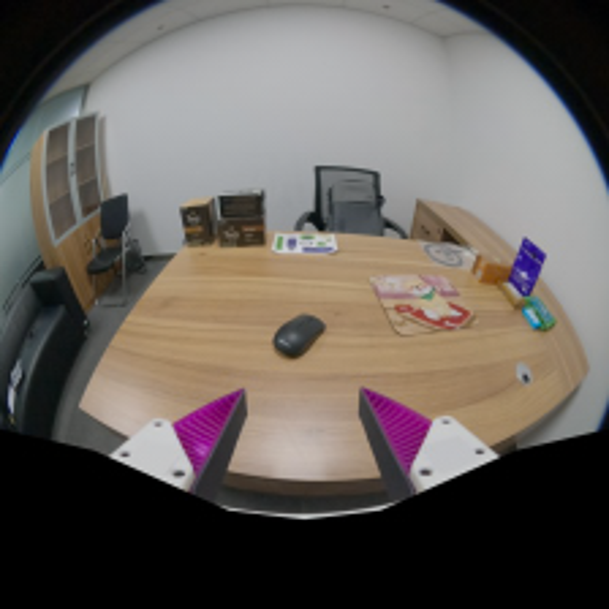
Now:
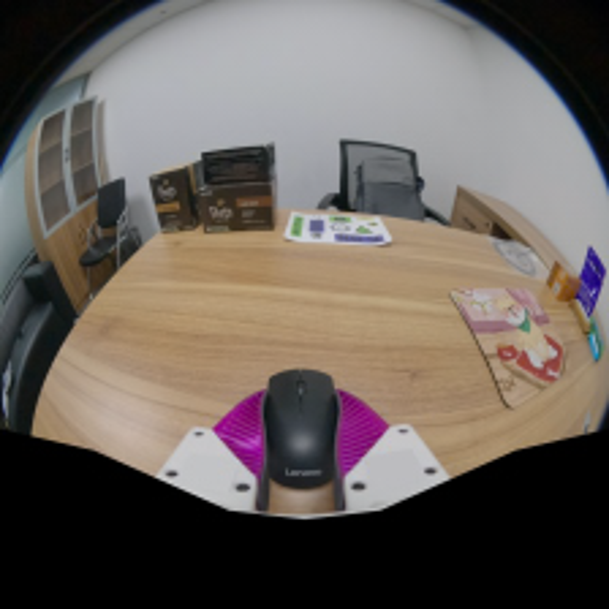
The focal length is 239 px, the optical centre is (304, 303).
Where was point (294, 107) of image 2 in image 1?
[278, 134]
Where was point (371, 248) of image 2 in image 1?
[324, 255]
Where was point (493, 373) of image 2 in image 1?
[388, 317]
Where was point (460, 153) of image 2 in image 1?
[424, 167]
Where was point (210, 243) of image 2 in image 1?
[225, 254]
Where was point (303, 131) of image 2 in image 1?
[284, 156]
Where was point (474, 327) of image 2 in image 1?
[380, 295]
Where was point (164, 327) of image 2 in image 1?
[208, 298]
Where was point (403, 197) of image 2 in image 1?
[366, 212]
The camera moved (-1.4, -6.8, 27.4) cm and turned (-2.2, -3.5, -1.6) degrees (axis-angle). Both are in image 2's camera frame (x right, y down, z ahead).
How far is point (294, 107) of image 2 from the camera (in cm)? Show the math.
In image 1: (278, 134)
Lens distortion: too large to triangulate
Depth ≈ 111.7 cm
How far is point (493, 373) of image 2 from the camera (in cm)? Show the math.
In image 1: (388, 317)
Lens distortion: too large to triangulate
Depth ≈ 20.3 cm
